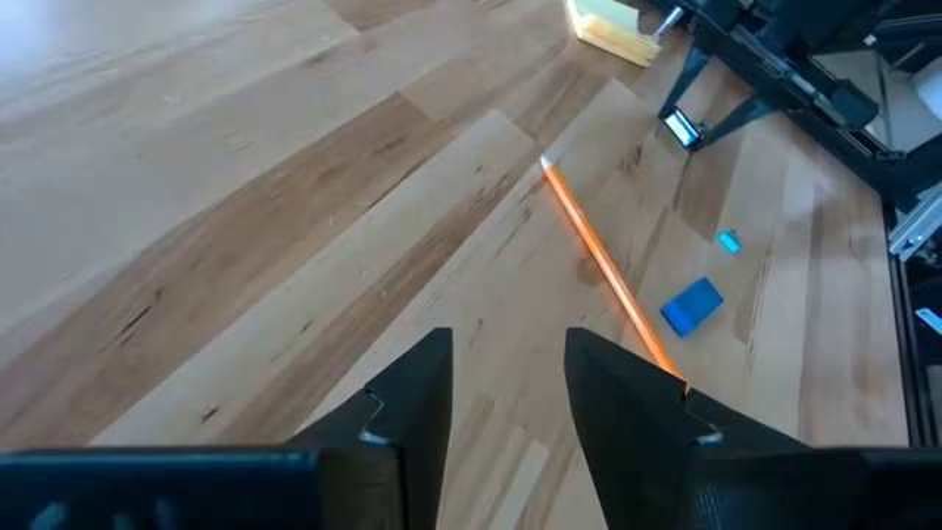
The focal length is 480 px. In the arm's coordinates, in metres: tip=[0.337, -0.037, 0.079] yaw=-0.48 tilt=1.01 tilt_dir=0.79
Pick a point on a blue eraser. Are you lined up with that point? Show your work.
Blue eraser: at (692, 305)
Spot straight below the gripper: (395, 446)
Offset right in the image ≈ 0.172 m
Offset up in the image ≈ 0.098 m
Image right, in the arm's axes = (cos(yaw), sin(yaw)) = (cos(-0.48), sin(-0.48)) = (0.887, -0.462)
Image up, in the arm's axes = (-sin(yaw), cos(yaw)) = (0.462, 0.887)
Move = offset right × image right + offset up × image up = 0.172 × (0.887, -0.462) + 0.098 × (0.462, 0.887) = (0.198, 0.007) m
New position = tip + move = (0.337, -0.037) + (0.198, 0.007) = (0.535, -0.030) m
Length of the move = √(0.198² + 0.007²) = 0.198 m
Lined up (within 0.02 m)? 0.198 ≥ 0.02, so no
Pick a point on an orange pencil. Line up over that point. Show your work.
Orange pencil: at (596, 265)
Spot straight below the gripper: (395, 446)
Offset right in the image ≈ 0.110 m
Offset up in the image ≈ 0.114 m
Image right, in the arm's axes = (cos(yaw), sin(yaw)) = (cos(-0.48), sin(-0.48)) = (0.887, -0.462)
Image up, in the arm's axes = (-sin(yaw), cos(yaw)) = (0.462, 0.887)
Move = offset right × image right + offset up × image up = 0.110 × (0.887, -0.462) + 0.114 × (0.462, 0.887) = (0.150, 0.050) m
New position = tip + move = (0.337, -0.037) + (0.150, 0.050) = (0.487, 0.013) m
Length of the move = √(0.150² + 0.050²) = 0.158 m
Already lined up (within 0.02 m)? 0.158 ≥ 0.02, so no
